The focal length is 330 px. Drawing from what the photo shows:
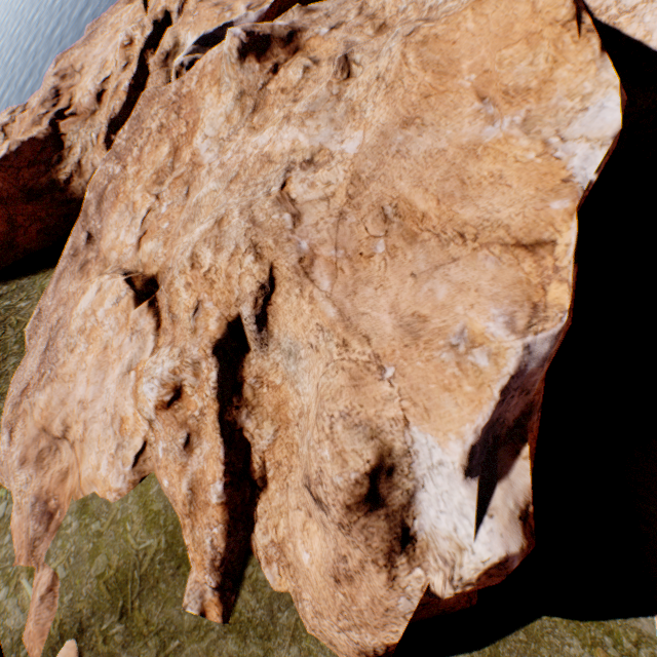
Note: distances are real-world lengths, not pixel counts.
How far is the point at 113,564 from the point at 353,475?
529 inches

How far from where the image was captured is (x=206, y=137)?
24625mm

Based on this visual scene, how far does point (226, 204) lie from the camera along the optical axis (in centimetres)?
1867

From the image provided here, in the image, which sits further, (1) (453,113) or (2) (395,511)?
(1) (453,113)

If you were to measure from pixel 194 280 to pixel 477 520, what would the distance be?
15462 millimetres

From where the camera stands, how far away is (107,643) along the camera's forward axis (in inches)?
564

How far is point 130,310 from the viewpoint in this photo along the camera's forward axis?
20438 mm

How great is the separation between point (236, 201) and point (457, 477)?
16813 mm

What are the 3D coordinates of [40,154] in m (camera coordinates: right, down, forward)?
(-32.05, -19.37, 36.56)

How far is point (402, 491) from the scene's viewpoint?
10609 mm

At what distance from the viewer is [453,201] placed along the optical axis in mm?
13523

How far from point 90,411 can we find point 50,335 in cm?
851

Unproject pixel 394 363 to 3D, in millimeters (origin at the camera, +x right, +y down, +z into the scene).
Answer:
(2241, 1199, 11117)

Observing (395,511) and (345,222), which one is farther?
(345,222)

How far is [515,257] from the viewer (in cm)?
1177

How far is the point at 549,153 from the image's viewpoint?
12188 mm

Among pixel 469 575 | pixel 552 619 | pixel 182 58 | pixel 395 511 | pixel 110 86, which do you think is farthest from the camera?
pixel 110 86

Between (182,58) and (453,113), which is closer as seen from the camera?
(453,113)

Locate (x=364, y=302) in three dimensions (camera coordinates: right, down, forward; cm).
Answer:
(145, -104, 1307)

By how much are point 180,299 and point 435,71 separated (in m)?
16.2

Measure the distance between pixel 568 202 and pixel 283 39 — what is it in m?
22.9

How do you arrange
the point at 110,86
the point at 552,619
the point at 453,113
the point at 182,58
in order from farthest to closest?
the point at 110,86, the point at 182,58, the point at 453,113, the point at 552,619

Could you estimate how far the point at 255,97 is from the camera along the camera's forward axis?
23156 mm
